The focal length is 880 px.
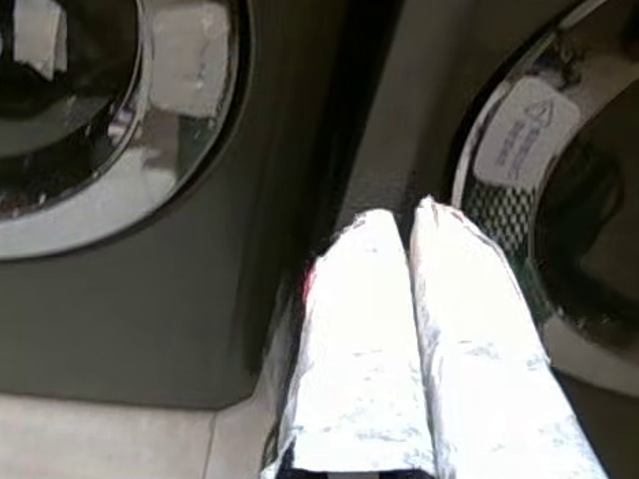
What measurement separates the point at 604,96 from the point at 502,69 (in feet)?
0.230

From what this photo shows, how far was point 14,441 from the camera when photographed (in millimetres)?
1029

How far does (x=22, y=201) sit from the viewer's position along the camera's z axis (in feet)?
2.503

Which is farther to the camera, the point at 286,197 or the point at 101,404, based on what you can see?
the point at 101,404

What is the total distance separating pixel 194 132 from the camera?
684 mm

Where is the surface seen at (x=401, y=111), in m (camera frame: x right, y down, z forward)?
(0.059, -0.092, 0.640)

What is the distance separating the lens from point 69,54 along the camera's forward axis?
2.100 ft

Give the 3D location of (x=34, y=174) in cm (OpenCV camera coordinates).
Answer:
(-23.9, -5.4, 74.3)

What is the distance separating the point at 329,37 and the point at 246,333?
0.411m

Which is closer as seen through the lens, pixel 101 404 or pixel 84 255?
pixel 84 255

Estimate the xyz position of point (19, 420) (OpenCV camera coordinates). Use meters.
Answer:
(-0.357, 0.215, 1.044)

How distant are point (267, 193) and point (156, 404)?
1.365ft

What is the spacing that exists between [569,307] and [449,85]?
0.892 feet

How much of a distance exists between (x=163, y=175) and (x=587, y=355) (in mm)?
416

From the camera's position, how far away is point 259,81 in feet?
2.128

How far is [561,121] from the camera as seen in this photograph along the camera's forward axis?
1.960 ft

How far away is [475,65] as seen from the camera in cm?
58.2

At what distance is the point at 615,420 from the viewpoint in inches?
36.41

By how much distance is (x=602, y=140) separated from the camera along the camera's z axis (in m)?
0.616

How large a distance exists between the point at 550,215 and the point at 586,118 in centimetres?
10.7
